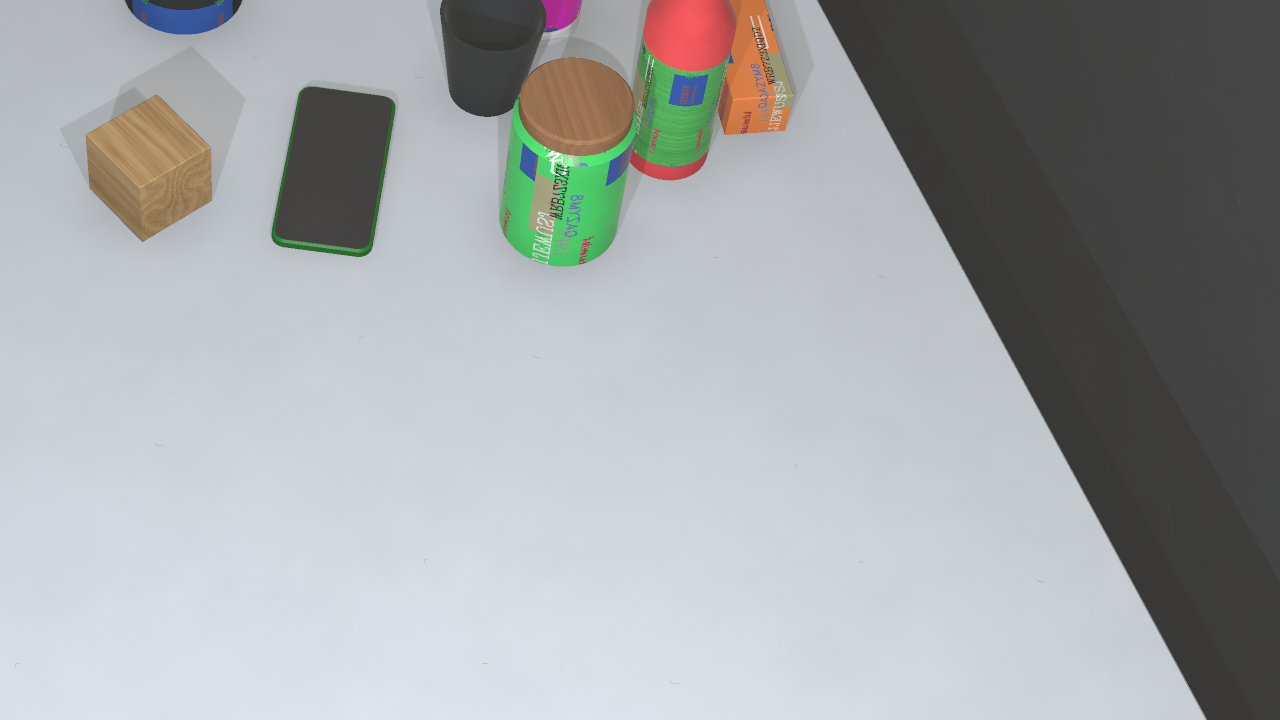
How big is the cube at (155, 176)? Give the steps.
Actual span ~ 7.9 cm
Opposite edges: (119, 115), (180, 218)
Span in the image = sqrt((180 - 119)**2 + (218 - 115)**2) = 120 px
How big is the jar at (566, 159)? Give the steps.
Actual span ~ 14.6 cm
Opposite edges: (548, 264), (585, 59)
Span in the image = sqrt((585 - 548)**2 + (264 - 59)**2) = 208 px
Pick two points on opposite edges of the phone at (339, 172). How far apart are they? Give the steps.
Actual span ~ 6.8 cm
Opposite edges: (285, 163), (383, 180)
Span in the image = sqrt((383 - 285)**2 + (180 - 163)**2) = 99 px
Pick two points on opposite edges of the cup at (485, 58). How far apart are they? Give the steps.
Actual span ~ 6.1 cm
Opposite edges: (445, 58), (533, 58)
Span in the image = 533 - 445 = 88 px
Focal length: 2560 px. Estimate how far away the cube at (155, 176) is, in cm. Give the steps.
Distance = focal length * actual span / span in the image = 2560 * 7.9 / 120 = 168.5 cm
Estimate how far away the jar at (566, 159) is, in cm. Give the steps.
Distance = focal length * actual span / span in the image = 2560 * 14.6 / 208 = 179.7 cm
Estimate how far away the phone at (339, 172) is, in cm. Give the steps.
Distance = focal length * actual span / span in the image = 2560 * 6.8 / 99 = 175.8 cm
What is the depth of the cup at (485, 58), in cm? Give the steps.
Distance = focal length * actual span / span in the image = 2560 * 6.1 / 88 = 177.5 cm
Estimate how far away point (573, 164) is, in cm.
165.1
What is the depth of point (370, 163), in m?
1.77
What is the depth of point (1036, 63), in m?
2.03
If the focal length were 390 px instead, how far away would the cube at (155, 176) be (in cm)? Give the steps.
Distance = focal length * actual span / span in the image = 390 * 7.9 / 120 = 25.7 cm
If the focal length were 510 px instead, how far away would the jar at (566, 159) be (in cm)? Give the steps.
Distance = focal length * actual span / span in the image = 510 * 14.6 / 208 = 35.8 cm
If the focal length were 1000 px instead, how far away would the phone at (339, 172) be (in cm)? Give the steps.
Distance = focal length * actual span / span in the image = 1000 * 6.8 / 99 = 68.7 cm
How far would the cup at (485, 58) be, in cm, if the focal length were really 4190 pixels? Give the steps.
Distance = focal length * actual span / span in the image = 4190 * 6.1 / 88 = 290.4 cm
